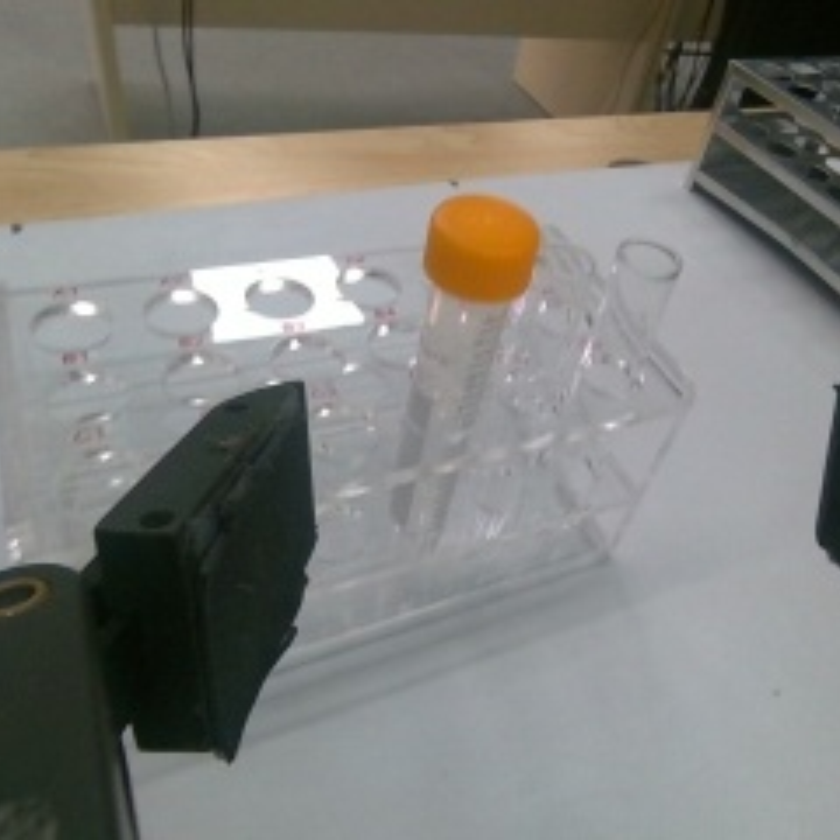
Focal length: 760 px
Grasp planning: width of the orange cap at 481,246? (Unit: meters) Tell me briefly.
Close to 0.020 meters.
How much distance separates the camera from the orange cap at 481,246? (Unit: meters) Tell me briefly.
It's about 0.135 meters away.
